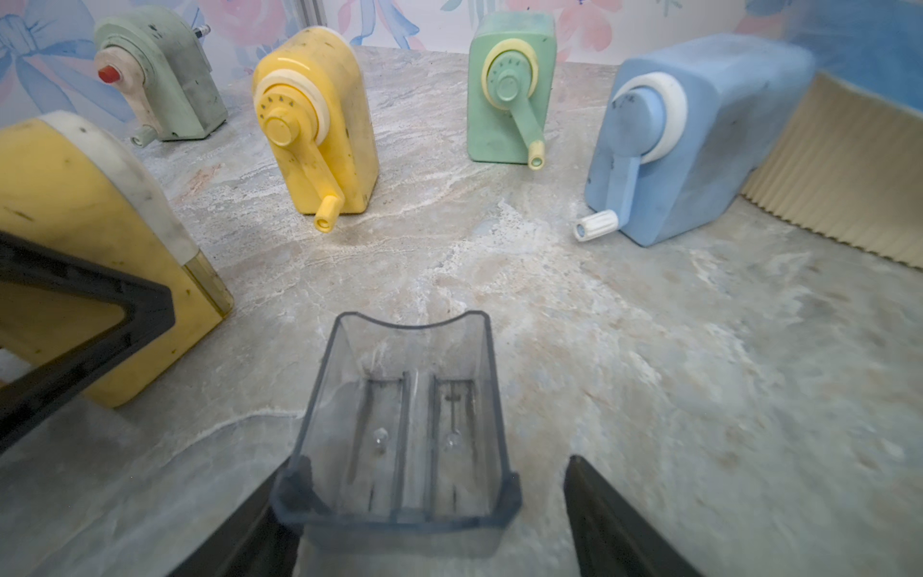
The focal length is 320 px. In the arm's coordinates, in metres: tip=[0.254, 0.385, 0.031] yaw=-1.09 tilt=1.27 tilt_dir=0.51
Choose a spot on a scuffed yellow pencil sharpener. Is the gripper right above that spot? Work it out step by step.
Scuffed yellow pencil sharpener: pixel (84, 240)
Where the gripper would land: (446, 493)
Gap right in the image ≈ -0.115 m
Gap up in the image ≈ 0.051 m
Image right, in the arm's axes = (cos(yaw), sin(yaw)) = (cos(-1.09), sin(-1.09)) = (0.462, -0.887)
Image up, in the arm's axes = (-sin(yaw), cos(yaw)) = (0.887, 0.462)
Move = gap right * image right + gap up * image up = -0.115 * (0.462, -0.887) + 0.051 * (0.887, 0.462) = (-0.008, 0.126) m
Goal = tip + move = (0.254, 0.385) + (-0.008, 0.126) = (0.246, 0.511) m
Length of the move = sqrt((-0.008)^2 + 0.126^2) = 0.126 m
Lined up (within 0.02 m)? 0.126 >= 0.02, so no
